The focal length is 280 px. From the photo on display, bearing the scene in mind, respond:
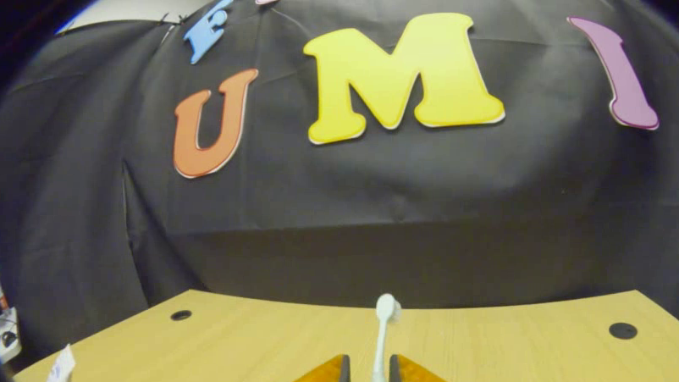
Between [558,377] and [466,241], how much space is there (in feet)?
0.943

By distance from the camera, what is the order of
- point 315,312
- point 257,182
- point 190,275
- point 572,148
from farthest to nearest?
point 190,275 > point 257,182 > point 315,312 > point 572,148

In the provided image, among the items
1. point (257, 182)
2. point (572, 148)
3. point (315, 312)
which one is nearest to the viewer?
point (572, 148)

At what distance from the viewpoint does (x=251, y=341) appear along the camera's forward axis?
0.357 metres

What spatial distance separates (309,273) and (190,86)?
2.453ft

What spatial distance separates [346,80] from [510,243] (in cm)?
46.0

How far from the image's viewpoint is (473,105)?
41.0 centimetres

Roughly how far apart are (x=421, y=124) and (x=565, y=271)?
395 mm

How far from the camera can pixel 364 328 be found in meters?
0.379

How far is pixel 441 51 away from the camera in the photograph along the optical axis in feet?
1.432

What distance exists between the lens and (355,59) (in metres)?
0.511

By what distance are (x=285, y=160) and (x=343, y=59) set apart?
0.273 metres

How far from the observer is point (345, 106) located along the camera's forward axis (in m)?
0.509

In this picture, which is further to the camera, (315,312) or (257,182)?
(257,182)

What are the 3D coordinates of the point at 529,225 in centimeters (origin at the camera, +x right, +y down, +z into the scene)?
(31.0, 5.0, 36.6)

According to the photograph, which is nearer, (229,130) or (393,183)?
(393,183)

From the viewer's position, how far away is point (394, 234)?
45.4cm

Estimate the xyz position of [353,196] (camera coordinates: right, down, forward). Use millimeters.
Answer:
(24, 10, 483)

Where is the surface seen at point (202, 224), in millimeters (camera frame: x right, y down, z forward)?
(-337, 75, 605)

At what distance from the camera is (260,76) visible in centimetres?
60.1

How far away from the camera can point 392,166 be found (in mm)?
462

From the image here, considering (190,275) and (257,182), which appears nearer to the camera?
(257,182)

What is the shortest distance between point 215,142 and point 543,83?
717mm
